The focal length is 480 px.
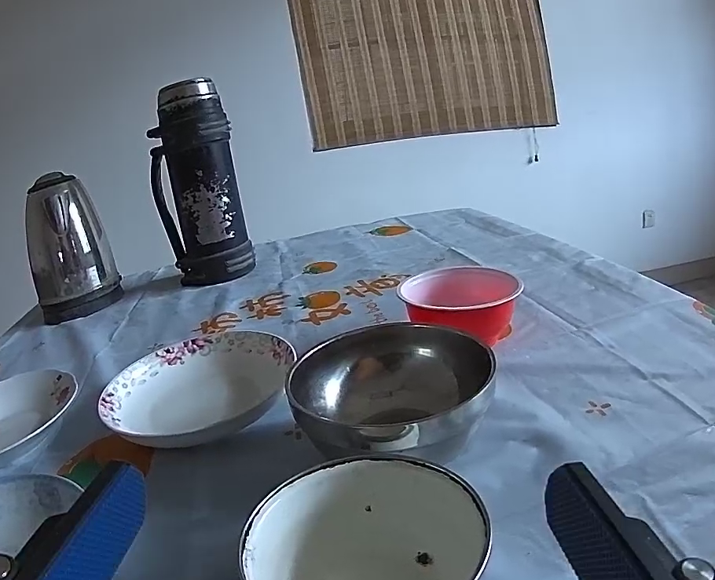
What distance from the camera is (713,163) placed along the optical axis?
2.318 m

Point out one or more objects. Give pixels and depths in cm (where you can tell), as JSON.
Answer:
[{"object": "tablecloth", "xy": [692, 381], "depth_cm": 31.3}, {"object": "red bowl", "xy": [460, 296]}, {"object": "enamel bowl", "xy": [367, 555], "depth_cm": 22.1}, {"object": "plates", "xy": [199, 385], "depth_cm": 42.6}, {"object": "steel bowl", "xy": [390, 389], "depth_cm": 30.9}]

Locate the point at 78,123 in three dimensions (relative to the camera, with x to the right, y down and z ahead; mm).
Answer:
(-1199, -748, 1763)

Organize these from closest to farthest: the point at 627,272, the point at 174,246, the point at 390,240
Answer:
the point at 627,272
the point at 174,246
the point at 390,240

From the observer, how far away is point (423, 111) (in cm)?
204.9

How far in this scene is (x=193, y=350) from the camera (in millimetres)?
457

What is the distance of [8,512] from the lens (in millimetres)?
246

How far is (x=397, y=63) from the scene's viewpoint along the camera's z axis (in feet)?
6.471

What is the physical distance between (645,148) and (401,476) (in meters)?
2.700

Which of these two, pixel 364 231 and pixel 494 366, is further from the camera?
pixel 364 231

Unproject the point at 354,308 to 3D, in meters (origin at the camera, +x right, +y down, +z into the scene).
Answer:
(-0.003, 0.022, 0.558)

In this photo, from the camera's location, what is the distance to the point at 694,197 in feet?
7.761

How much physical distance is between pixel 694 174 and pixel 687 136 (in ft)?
0.764

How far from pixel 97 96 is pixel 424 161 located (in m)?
1.479

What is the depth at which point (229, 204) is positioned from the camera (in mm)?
745

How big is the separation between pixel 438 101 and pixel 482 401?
79.89 inches

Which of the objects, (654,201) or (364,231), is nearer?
(364,231)

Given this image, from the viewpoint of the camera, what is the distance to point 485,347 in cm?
29.7
